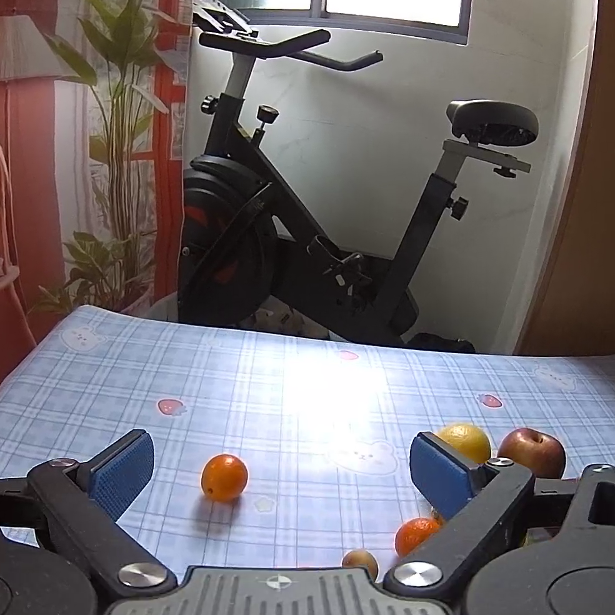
[request] Does the orange at x=225, y=474 measure less than 7.9 centimetres from side to side? Return a boolean.
[reply] True
[request] Which of these is closer to the viewer: the orange at x=225, y=474 or the exercise bike?
[reply] The orange is closest.
[request] If you measured straight from the orange at x=225, y=474 to the red apple at x=537, y=451 with a ruler, what would you get?
[reply] roughly 25.9 centimetres
